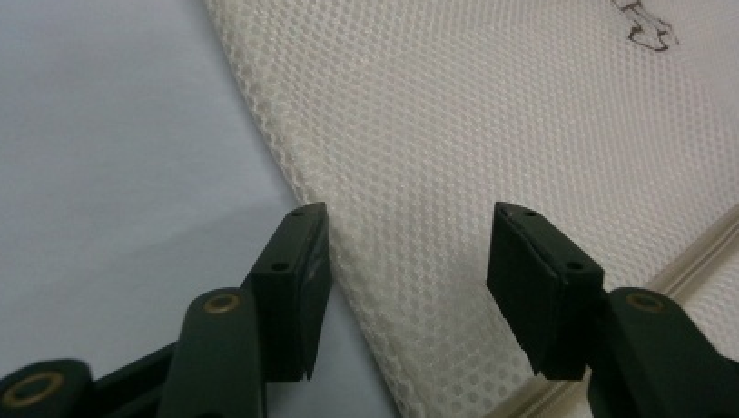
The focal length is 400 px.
Seen from the camera, the point at (661, 362) lies at a depth of 5.3cm.
Looking through the camera, the point at (640, 355) is about 5.4cm away.
As the crow flies, the point at (122, 280) to the point at (640, 355) is 11.2cm.
From the lens, the point at (122, 280) is about 10.2cm away.
Given the point at (335, 17) and the point at (37, 102), the farther one from the lens is the point at (335, 17).
Looking through the camera, the point at (167, 57) is about 12.4cm away.
From the viewpoint of this photo, the point at (391, 175) is 11.9cm away.
